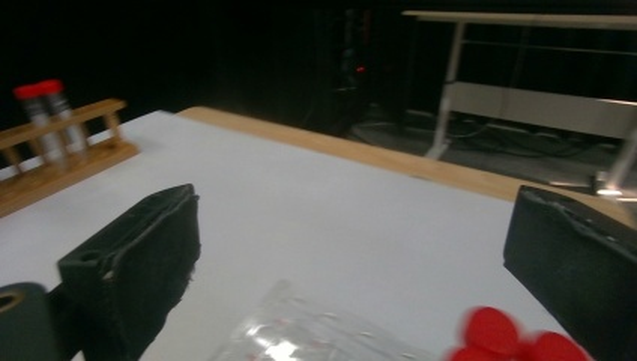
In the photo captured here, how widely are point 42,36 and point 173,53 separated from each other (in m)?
0.496

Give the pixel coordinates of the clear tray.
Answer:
(316, 334)

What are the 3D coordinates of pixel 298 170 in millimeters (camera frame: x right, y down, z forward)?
(-28, -13, 468)

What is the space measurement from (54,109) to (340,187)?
38.4 centimetres

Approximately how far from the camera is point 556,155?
170.5cm

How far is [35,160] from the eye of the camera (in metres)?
0.509

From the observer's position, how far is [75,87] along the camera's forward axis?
1.136 metres

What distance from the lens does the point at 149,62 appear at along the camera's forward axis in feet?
4.444

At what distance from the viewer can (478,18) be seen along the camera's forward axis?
40.68 inches

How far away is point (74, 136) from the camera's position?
1.480 ft

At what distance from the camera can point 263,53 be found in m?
1.580

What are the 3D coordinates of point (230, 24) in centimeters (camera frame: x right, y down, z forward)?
(-40.8, -72.4, 151.9)

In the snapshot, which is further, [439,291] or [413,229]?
[413,229]

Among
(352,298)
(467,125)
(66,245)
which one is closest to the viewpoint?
(352,298)

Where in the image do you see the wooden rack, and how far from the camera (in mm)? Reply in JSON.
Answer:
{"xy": [60, 158], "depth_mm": 447}

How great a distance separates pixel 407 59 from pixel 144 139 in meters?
1.342

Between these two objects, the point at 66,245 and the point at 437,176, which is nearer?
the point at 66,245

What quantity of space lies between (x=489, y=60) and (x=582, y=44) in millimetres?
389

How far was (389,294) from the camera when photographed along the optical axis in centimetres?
28.7
